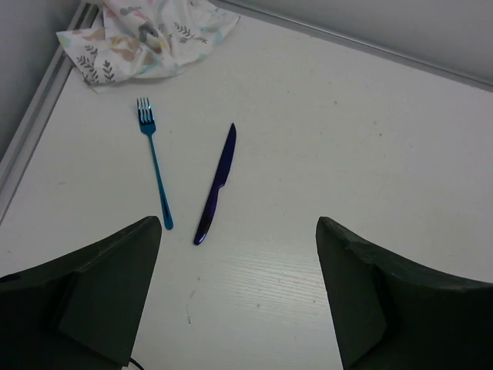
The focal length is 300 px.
The side-to-side move that centers the gripper on the thin light blue handle is 11 cm to the left.
The side-to-side move that centers the gripper on the knife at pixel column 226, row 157 is 3 cm to the left.
The side-to-side move that centers the gripper on the blue fork is 15 cm to the left.
